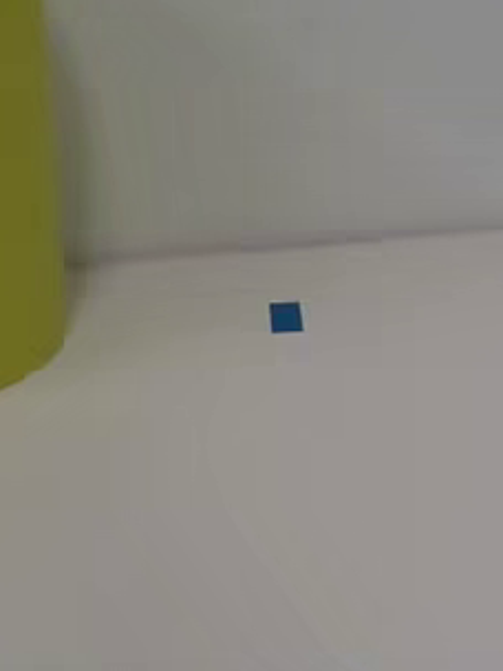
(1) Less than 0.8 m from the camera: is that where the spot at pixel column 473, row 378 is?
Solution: Yes.
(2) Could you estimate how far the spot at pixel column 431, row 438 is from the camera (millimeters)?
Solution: 422 mm from the camera.
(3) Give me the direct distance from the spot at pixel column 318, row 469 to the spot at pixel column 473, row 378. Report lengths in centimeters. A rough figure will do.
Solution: roughly 11 cm
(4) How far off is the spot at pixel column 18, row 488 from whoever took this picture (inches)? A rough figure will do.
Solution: 16 in.
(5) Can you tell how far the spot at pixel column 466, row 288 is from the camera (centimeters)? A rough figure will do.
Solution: 56 cm from the camera.
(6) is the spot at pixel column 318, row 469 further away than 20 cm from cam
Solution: Yes.
